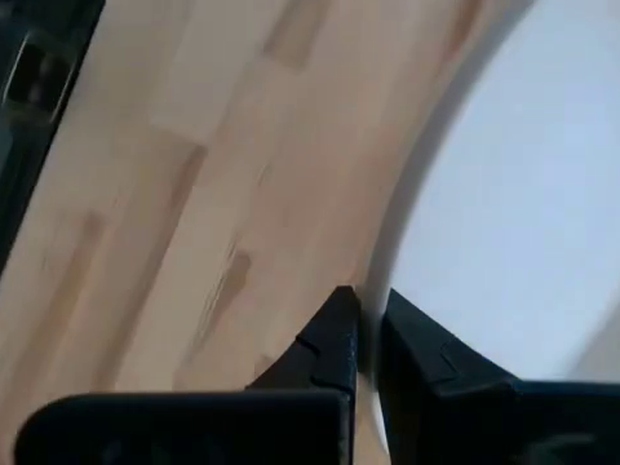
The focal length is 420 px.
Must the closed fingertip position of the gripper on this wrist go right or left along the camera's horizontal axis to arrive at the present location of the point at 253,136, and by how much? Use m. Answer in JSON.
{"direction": "left", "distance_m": 0.052}

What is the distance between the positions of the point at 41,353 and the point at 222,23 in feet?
0.844

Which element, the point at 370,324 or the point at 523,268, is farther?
the point at 523,268

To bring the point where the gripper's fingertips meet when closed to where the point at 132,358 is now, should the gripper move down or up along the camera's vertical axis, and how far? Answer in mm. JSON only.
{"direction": "down", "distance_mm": 70}

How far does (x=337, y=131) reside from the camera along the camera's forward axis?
28.8cm

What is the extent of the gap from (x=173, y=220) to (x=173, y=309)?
0.063 meters

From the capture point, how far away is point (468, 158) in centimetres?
11.5

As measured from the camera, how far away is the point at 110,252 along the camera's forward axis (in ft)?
0.954

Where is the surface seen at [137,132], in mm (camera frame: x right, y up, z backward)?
(-115, 67, -283)

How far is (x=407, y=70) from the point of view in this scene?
0.938ft

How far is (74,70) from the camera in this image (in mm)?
272

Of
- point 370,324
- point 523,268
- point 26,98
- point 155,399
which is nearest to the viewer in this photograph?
point 155,399

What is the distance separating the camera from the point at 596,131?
0.451 ft

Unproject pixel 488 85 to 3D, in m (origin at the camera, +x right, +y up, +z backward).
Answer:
(0.047, 0.038, -0.108)

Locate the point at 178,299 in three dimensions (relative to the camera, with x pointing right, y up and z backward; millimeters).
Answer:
(-91, -47, -296)

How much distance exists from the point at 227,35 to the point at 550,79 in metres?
0.221

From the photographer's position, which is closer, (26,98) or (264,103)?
(26,98)

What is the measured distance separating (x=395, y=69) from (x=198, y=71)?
133 millimetres

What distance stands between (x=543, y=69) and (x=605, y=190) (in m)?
0.068

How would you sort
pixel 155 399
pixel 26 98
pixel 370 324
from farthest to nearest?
1. pixel 26 98
2. pixel 370 324
3. pixel 155 399

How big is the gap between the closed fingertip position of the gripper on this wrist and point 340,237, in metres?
0.188

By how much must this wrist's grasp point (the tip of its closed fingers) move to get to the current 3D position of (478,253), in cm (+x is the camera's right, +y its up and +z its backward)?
(3.9, 1.2, -2.3)

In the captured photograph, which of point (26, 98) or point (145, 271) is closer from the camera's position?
point (26, 98)

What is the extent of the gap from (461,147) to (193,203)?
214 mm

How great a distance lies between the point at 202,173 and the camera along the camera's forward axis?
0.288 m

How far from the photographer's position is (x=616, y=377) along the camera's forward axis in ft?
0.602

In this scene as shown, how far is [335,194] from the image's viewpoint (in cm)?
29.3
